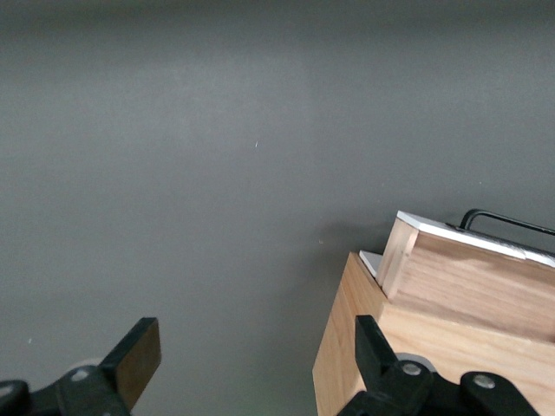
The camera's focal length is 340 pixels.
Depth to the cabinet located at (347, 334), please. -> 51 centimeters
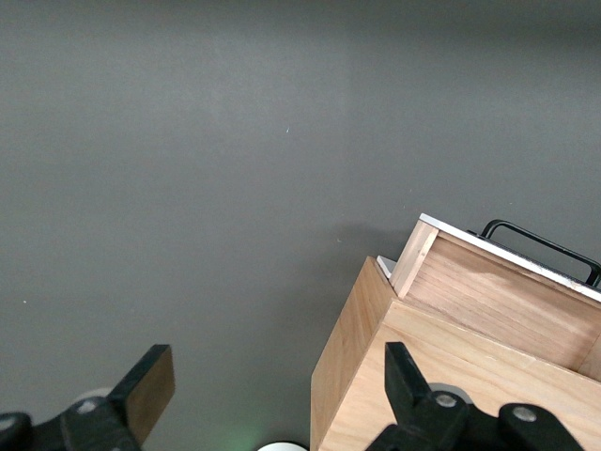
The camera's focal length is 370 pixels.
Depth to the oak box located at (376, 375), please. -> 45 centimeters
